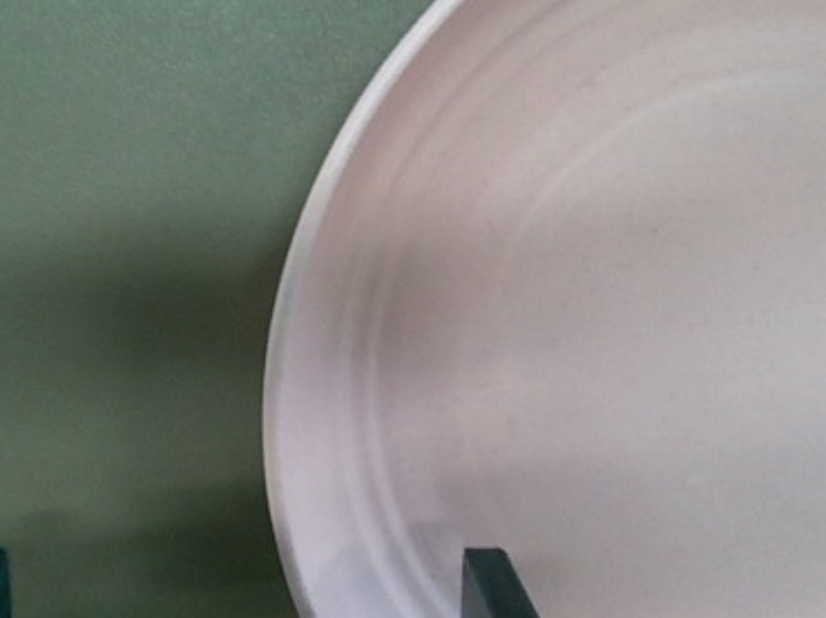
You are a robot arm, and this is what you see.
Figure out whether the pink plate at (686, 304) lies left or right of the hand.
right
